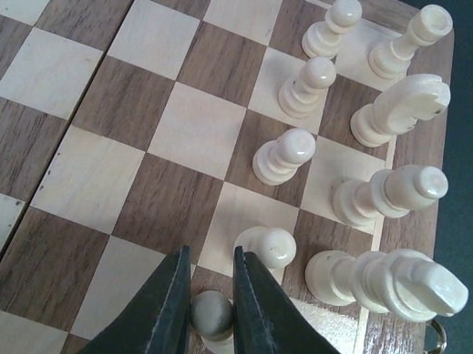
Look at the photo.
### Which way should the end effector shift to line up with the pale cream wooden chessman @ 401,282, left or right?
Right.

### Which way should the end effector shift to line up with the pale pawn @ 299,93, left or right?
Right.

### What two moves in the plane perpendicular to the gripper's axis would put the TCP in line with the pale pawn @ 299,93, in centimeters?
It's 3.1 centimeters right and 3.3 centimeters up in the gripper's frame.

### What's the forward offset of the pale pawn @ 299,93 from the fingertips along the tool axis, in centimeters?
5.5 centimeters ahead.

